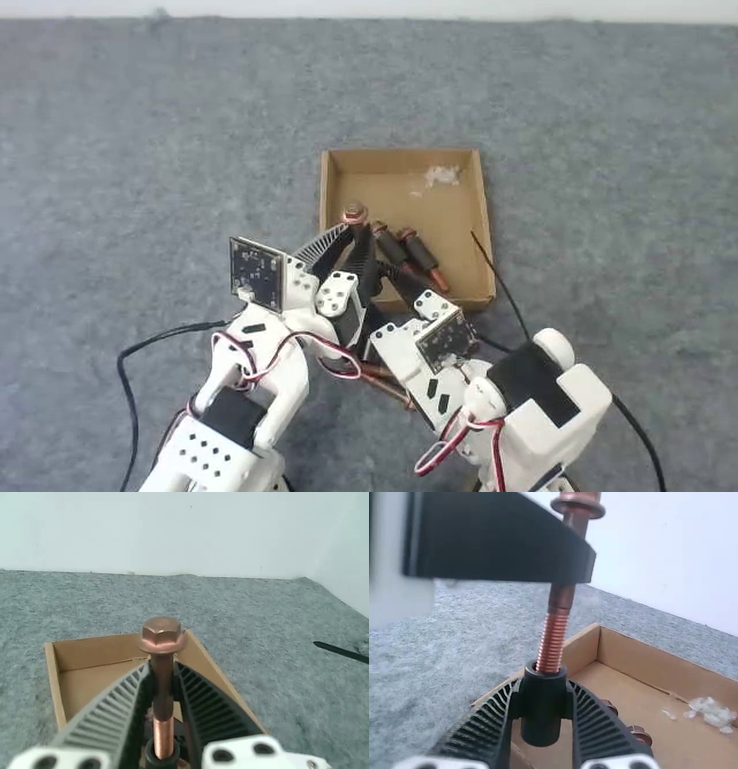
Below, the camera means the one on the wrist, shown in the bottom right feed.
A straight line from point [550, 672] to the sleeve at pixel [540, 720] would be 2.1 centimetres long.
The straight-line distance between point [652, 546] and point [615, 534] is 5.9 centimetres.
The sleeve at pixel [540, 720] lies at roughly 11.1 centimetres from the camera.
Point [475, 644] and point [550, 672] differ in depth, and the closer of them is point [550, 672].
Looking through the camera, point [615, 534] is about 39.5 centimetres away.
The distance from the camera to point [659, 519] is 35.4 centimetres.
